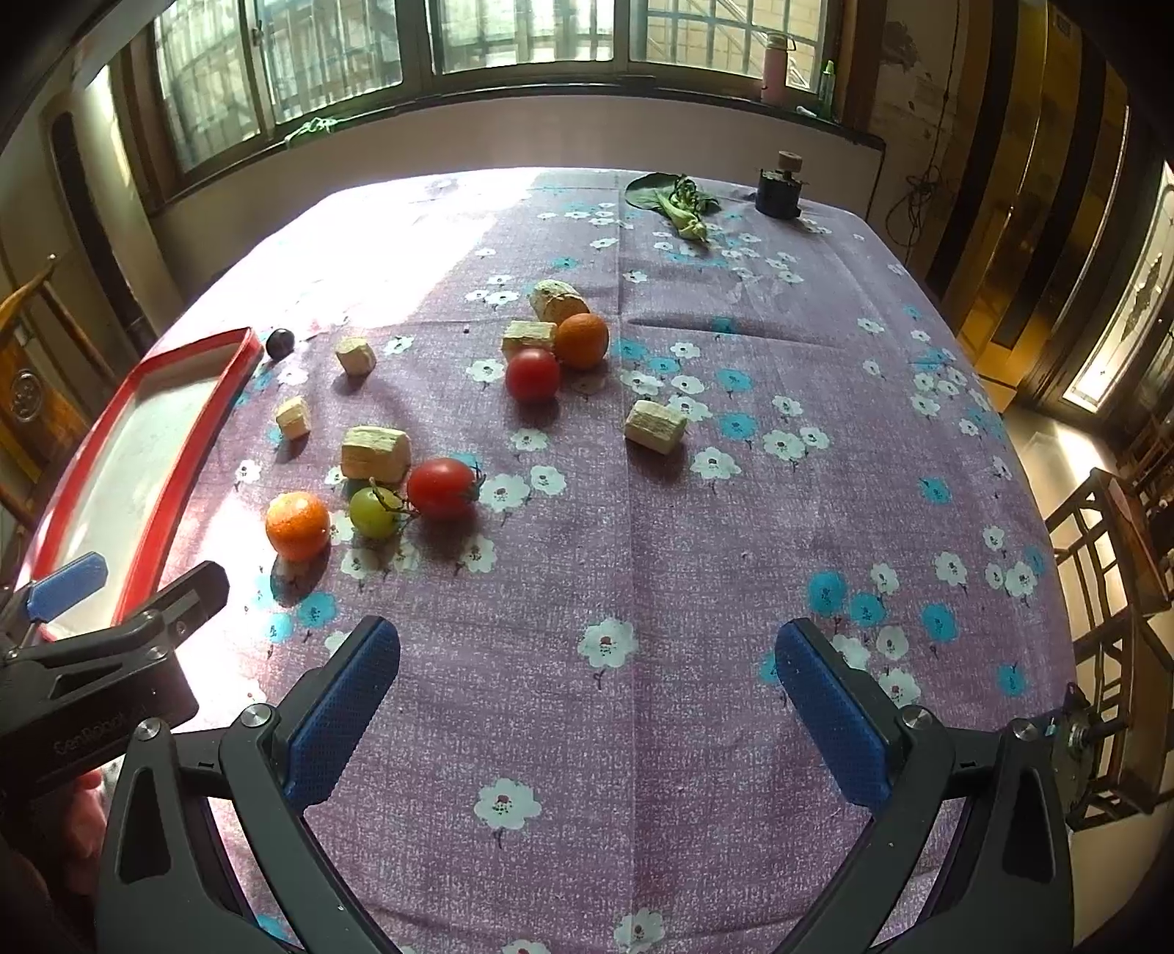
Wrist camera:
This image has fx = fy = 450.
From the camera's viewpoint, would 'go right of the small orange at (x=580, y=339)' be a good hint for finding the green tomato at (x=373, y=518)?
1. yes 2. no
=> 2.
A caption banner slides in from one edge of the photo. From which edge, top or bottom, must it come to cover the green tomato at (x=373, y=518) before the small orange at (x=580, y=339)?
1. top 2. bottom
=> 2.
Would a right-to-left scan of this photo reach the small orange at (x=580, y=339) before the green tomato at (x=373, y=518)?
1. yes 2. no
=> 1.
